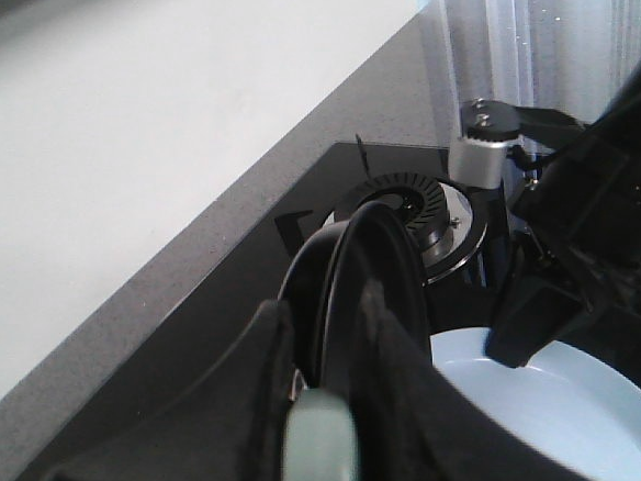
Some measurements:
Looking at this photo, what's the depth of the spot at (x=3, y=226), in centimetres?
50.0 centimetres or so.
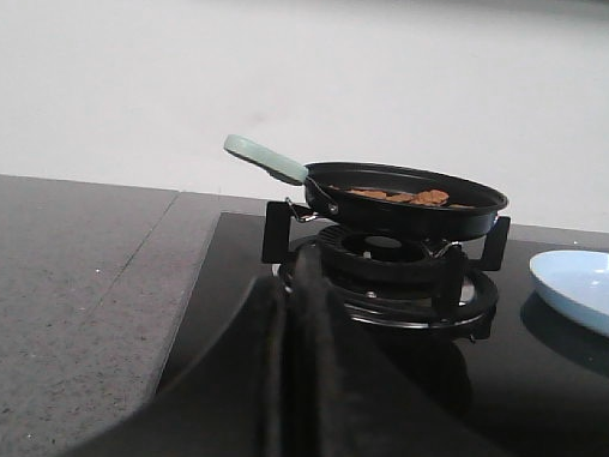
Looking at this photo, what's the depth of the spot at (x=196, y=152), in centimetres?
73.6 centimetres or so.
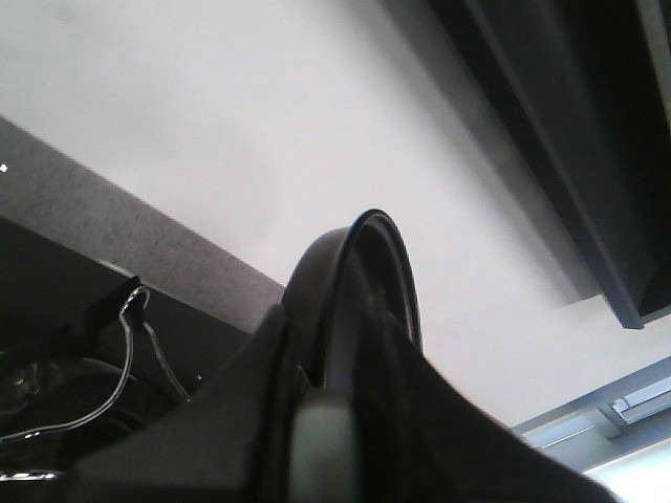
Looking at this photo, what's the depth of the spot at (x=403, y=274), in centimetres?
24.1 centimetres or so.
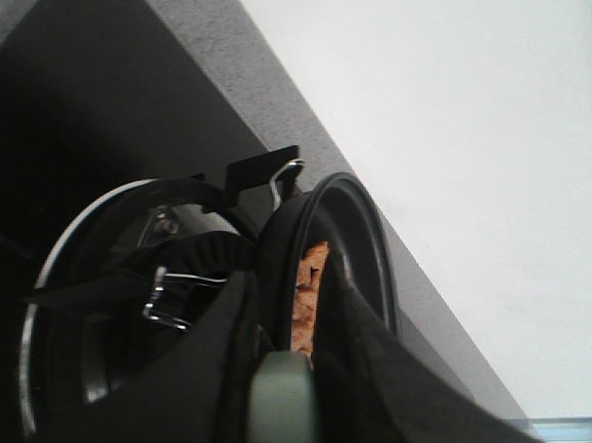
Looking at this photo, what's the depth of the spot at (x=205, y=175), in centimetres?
32.3 centimetres or so.
